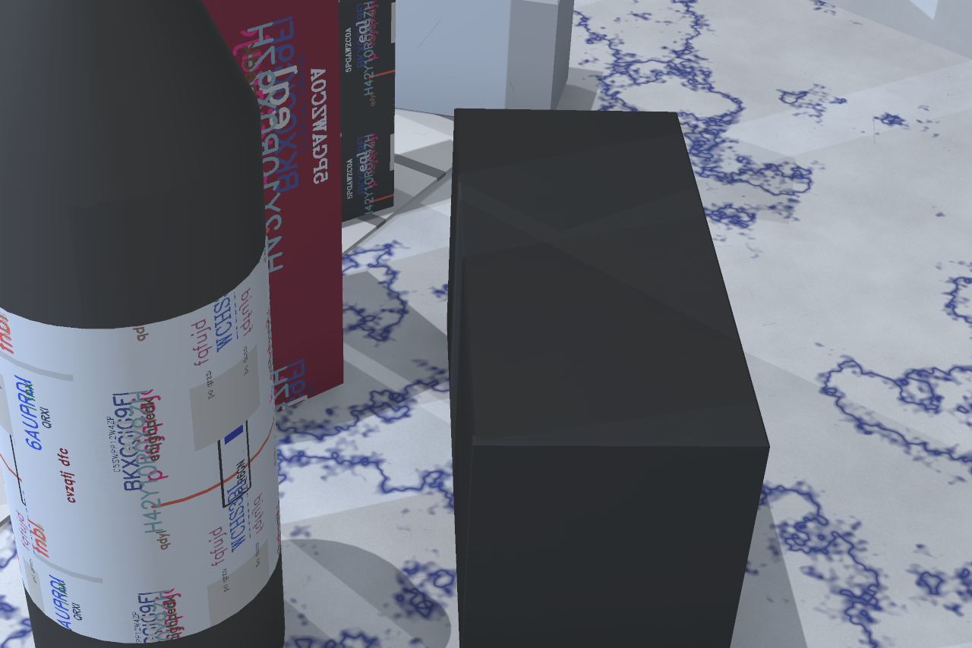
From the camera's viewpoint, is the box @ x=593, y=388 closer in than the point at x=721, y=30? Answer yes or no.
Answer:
Yes
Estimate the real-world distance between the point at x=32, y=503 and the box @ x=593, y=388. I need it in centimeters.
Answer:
15.6 centimeters
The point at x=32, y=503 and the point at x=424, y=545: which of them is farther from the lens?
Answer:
The point at x=424, y=545
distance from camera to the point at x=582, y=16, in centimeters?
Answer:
86.1 centimeters
